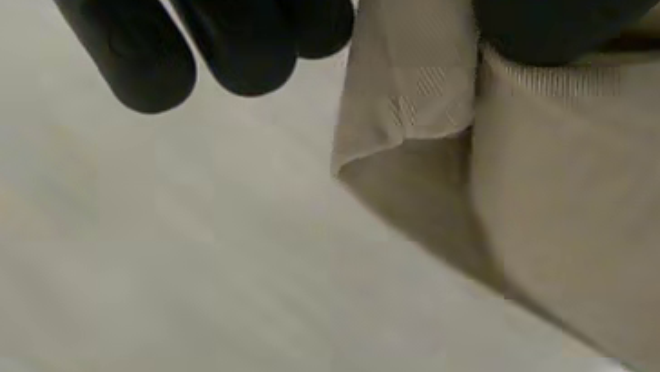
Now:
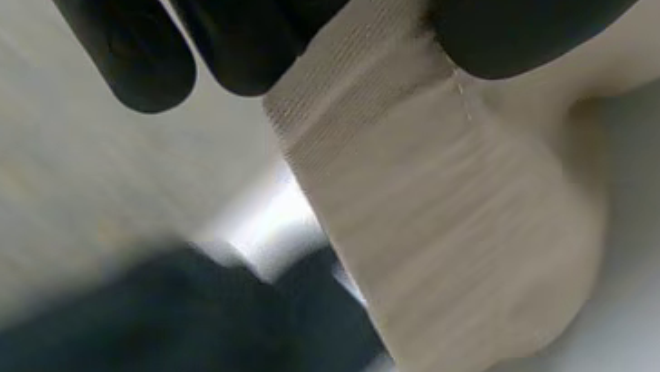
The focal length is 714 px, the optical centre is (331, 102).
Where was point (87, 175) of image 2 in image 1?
out of view
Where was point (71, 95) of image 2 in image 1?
[302, 362]
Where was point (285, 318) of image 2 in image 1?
out of view
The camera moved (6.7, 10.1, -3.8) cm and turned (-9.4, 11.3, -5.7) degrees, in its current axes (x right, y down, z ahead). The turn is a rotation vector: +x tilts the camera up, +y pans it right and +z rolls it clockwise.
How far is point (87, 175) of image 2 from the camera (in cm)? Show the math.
Match in image 1: out of view, so can't triangulate
Depth by eye ≈ 57.1 cm
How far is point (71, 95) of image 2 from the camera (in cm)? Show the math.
Match in image 1: (302, 362)
Lens distortion: small
Without the rotation = (302, 362) rotated by (9.4, -11.3, 5.7) degrees = (142, 230)
Parallax in y = 230 - 95 = 135 px
Pixels from centre = 230 - 102 = 128 px
Depth = (focal length * move down - pixels from centre * move ahead) / parallax = (714 * 10.1 - 128 * (-3.8)) / 135 = (7211.4 - (-486.4)) / 135 = 7697.8 / 135 = 57.0 cm
